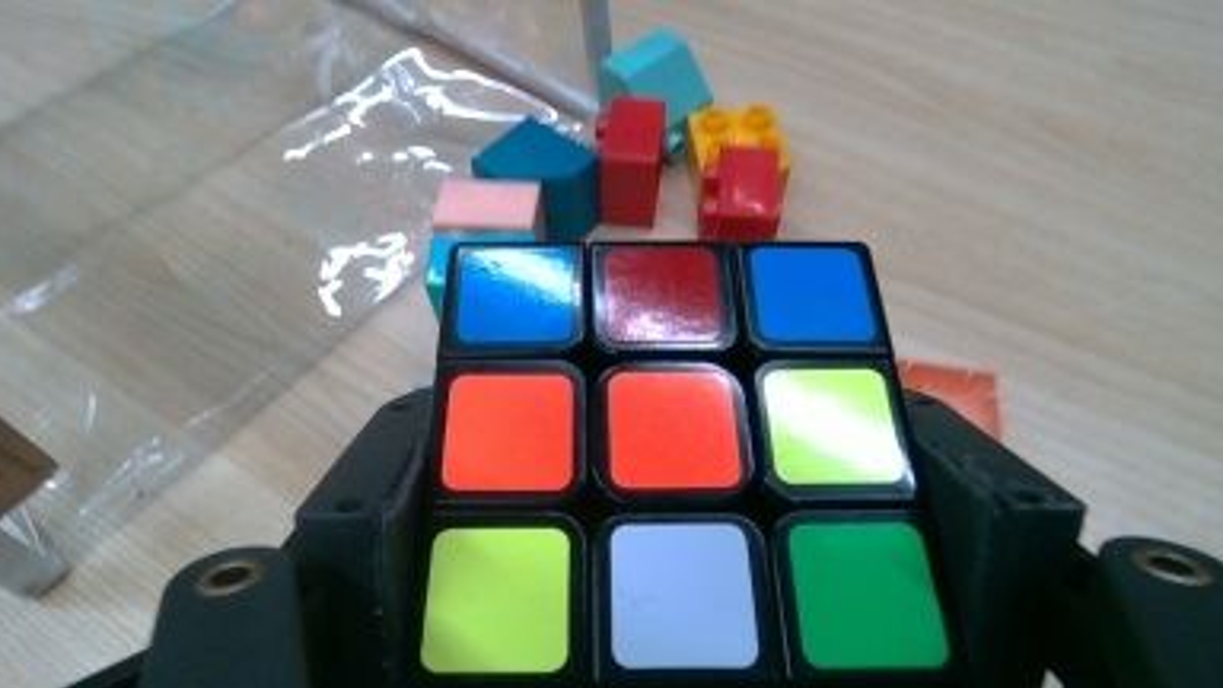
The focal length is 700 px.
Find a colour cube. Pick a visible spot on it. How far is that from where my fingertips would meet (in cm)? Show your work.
Where the fingertips would meet: at (652, 423), depth ~ 11.2 cm
Colour cube: at (676, 565), depth ~ 7.5 cm
Ahead = object depth - fingertip depth = 7.5 - 11.2 = -3.7 cm
Right of the fingertips ~ 0.0 cm
Down from the fingertips ~ 1.3 cm
Total distance = sqrt(ahead**2 + right**2 + down**2) = sqrt((-3.7)**2 + 0.0**2 + 1.3**2) = 3.9 cm
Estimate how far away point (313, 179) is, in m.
0.265
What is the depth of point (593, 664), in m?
0.071
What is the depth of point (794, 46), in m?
0.302
